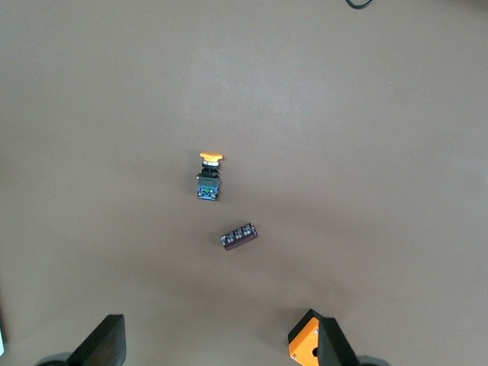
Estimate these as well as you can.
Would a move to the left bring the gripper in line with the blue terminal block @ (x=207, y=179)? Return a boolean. True
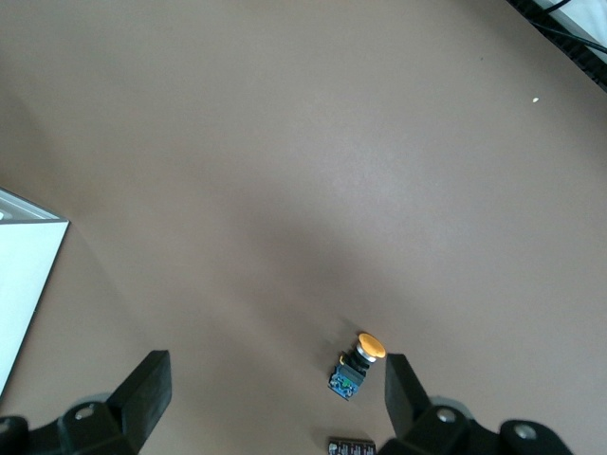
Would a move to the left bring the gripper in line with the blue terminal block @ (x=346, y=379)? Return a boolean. False
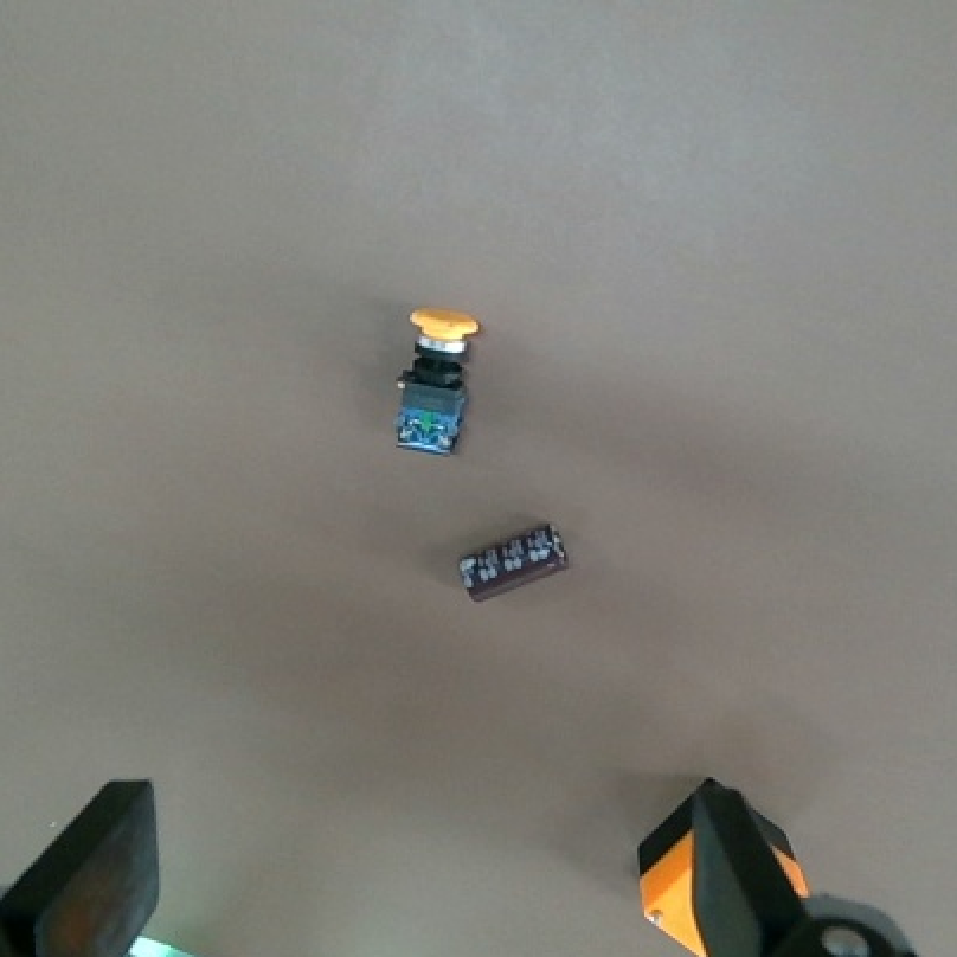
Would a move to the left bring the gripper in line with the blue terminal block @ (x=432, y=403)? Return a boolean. True
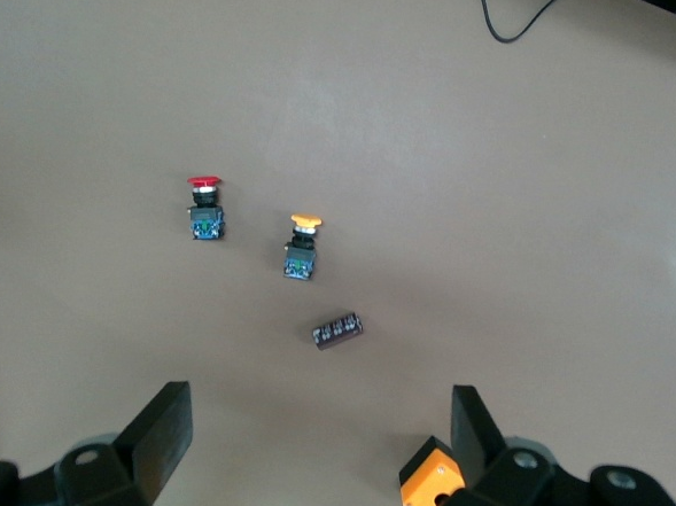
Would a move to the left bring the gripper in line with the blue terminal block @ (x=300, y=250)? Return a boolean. True
